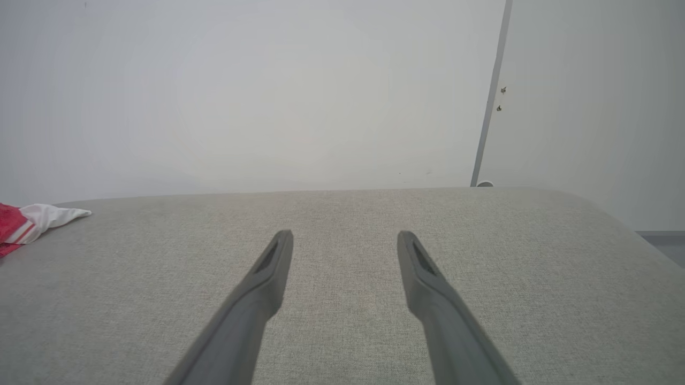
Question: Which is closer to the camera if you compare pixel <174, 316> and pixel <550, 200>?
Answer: Pixel <174, 316> is in front.

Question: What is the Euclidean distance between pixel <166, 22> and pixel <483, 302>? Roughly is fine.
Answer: Somewhere around 0.67 meters.

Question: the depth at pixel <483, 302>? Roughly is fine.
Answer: It's 0.24 meters away.

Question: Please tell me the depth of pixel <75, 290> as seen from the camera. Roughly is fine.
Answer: 0.28 meters or so.

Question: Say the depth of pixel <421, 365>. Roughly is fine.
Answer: 0.20 meters from the camera.

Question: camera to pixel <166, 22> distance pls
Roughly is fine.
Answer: That's 0.49 meters.

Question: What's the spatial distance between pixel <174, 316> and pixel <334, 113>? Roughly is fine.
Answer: It comes to 0.44 meters.

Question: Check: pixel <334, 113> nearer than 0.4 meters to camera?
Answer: No

